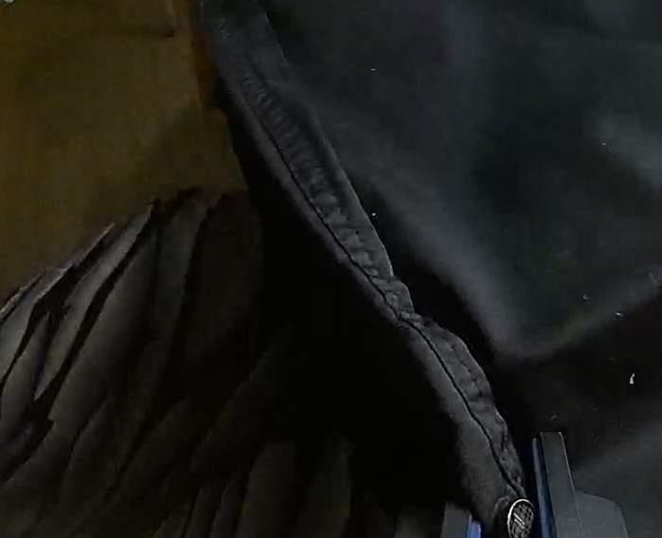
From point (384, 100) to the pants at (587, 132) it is 7.0 cm.
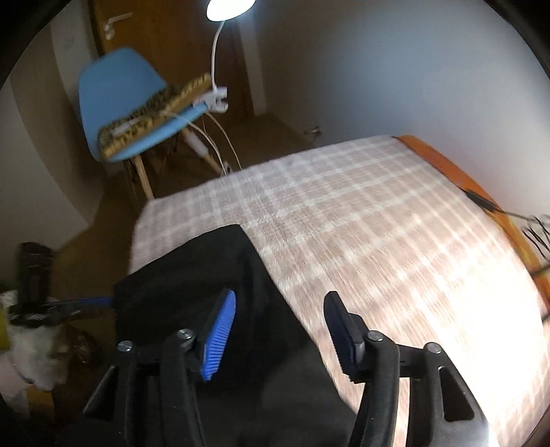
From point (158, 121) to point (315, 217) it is 50.2 cm.
